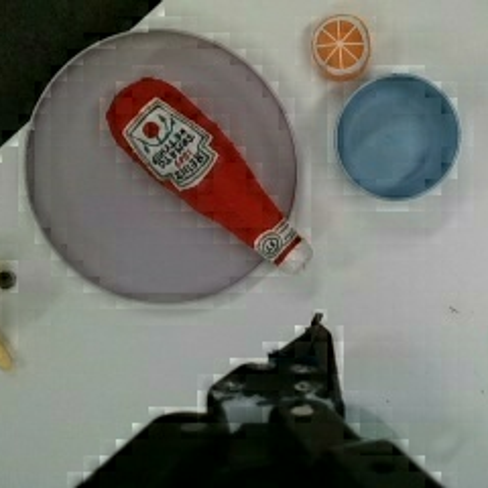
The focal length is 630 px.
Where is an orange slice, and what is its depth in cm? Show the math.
Location: (340, 47)
Edge pixels: (312, 47), (369, 47)
Span in the image = 369 − 312 = 57 px
Real span ≈ 5.2 cm
Distance = focal length × real span ÷ span in the image = 630 × 5.2 ÷ 57 = 57.5 cm
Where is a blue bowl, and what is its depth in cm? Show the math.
Location: (399, 135)
Edge pixels: (397, 74), (397, 198)
Span in the image = 198 − 74 = 124 px
Real span ≈ 11.1 cm
Distance = focal length × real span ÷ span in the image = 630 × 11.1 ÷ 124 = 56.4 cm
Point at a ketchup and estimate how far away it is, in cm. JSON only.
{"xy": [202, 173], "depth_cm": 53.1}
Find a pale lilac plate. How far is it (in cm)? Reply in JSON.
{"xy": [90, 234], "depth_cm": 58.4}
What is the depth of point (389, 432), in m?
0.592
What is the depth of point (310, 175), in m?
0.593
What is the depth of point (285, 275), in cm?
59.6
